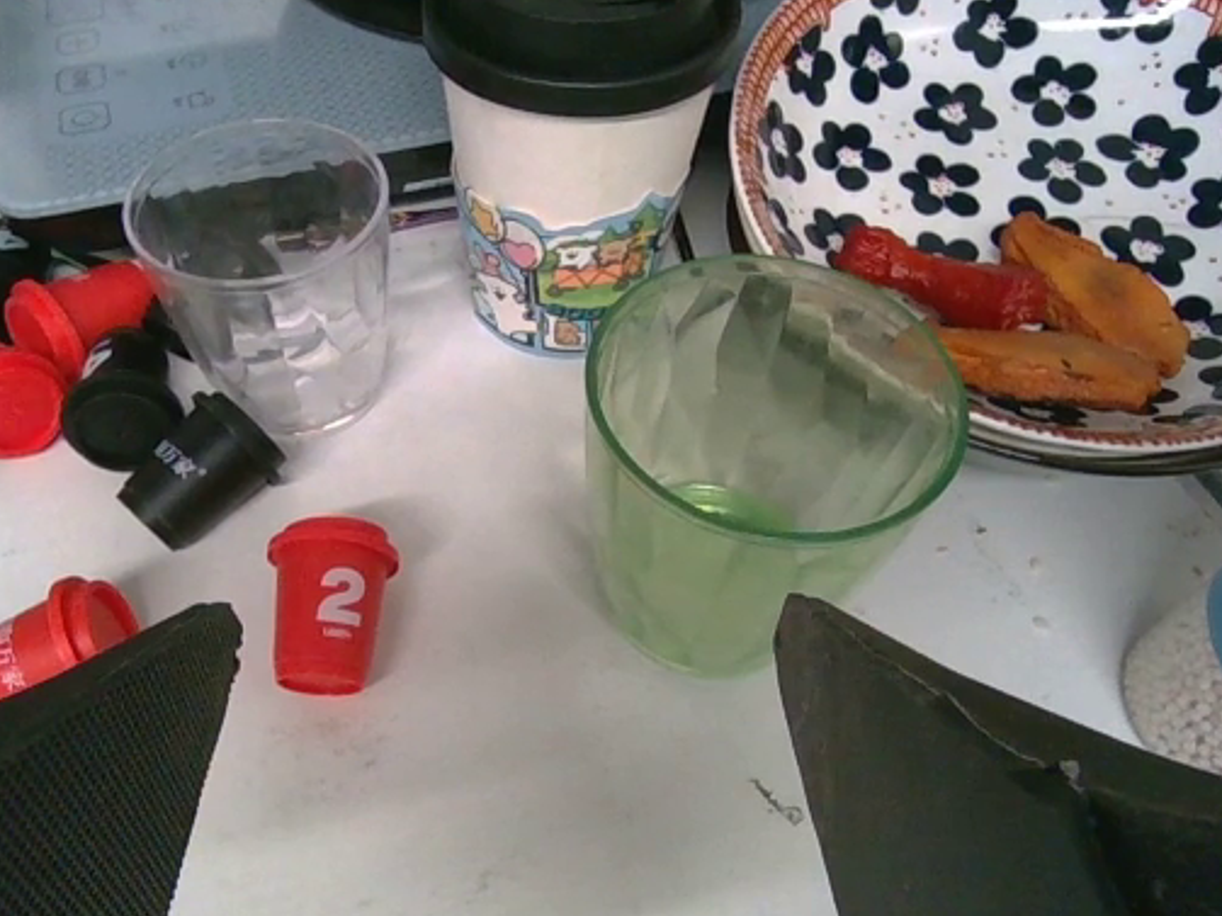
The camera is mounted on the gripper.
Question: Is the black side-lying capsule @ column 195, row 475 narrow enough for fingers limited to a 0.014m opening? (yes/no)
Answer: No

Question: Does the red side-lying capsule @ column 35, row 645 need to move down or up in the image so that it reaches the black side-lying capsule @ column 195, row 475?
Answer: Up

